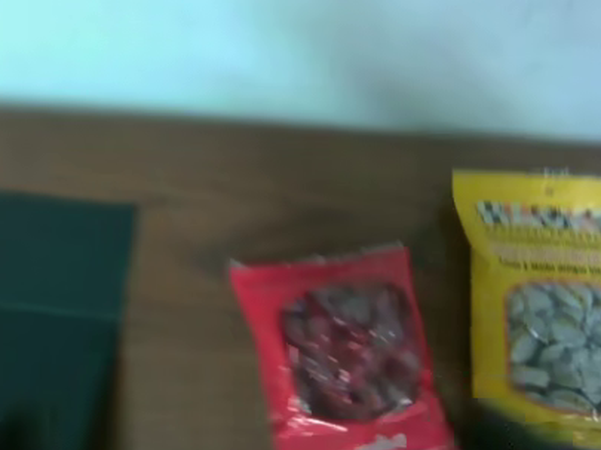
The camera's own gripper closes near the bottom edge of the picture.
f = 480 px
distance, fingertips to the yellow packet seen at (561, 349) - 257 millimeters
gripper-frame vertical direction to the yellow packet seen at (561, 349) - down
